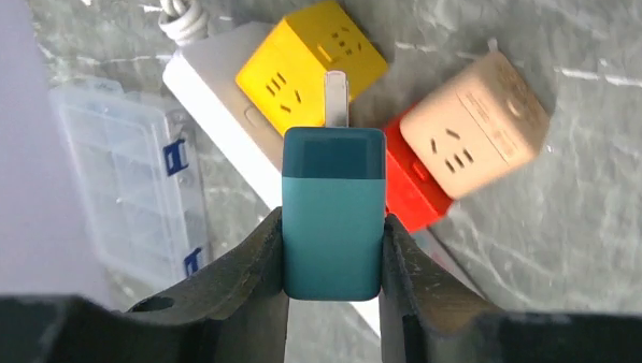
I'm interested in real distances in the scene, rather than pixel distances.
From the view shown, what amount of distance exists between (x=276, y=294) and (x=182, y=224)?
35.3 cm

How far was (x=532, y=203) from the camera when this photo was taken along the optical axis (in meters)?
0.296

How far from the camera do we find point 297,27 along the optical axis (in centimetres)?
25.8

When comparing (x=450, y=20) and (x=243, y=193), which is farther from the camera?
(x=243, y=193)

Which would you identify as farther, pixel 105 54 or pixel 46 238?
pixel 46 238

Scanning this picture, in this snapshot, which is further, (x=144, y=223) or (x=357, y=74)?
(x=144, y=223)

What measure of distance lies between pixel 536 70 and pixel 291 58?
0.142m

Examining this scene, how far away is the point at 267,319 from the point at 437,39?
233 millimetres

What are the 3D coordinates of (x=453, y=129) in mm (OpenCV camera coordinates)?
(70, -27, 239)

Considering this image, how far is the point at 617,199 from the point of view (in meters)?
0.267

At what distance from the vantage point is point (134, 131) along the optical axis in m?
0.405

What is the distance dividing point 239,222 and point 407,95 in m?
0.224

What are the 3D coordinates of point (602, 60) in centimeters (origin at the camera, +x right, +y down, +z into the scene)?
(15.4, -6.6, 23.9)

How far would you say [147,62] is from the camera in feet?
1.377

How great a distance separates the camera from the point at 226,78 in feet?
0.975

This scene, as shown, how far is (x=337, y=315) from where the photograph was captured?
17.52 inches

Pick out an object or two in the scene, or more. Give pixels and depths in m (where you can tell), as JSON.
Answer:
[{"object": "red block", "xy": [417, 189], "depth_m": 0.259}, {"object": "teal plug", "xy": [332, 194], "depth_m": 0.119}, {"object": "white strip", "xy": [216, 103], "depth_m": 0.288}, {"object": "yellow cube socket", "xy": [310, 66], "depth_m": 0.259}, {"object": "tan cube", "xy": [474, 125], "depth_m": 0.231}, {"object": "clear parts box", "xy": [125, 173]}]

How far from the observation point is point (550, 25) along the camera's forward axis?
0.245 meters
